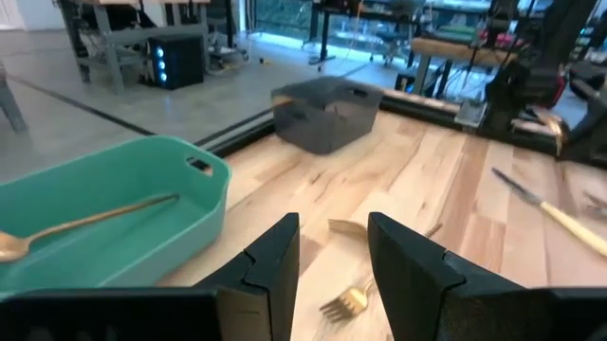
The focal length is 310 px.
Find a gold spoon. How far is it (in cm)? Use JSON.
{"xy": [13, 244], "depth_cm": 22.7}
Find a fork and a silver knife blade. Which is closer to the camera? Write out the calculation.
Fork: at (348, 304), depth ≈ 28.3 cm
Silver knife blade: at (524, 193), depth ≈ 46.7 cm
Depths: 28.3 < 46.7
Closer: fork
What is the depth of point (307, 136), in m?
0.52
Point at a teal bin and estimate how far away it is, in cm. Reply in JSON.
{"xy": [117, 252], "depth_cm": 31.2}
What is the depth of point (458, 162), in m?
0.54
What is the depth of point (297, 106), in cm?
50.2
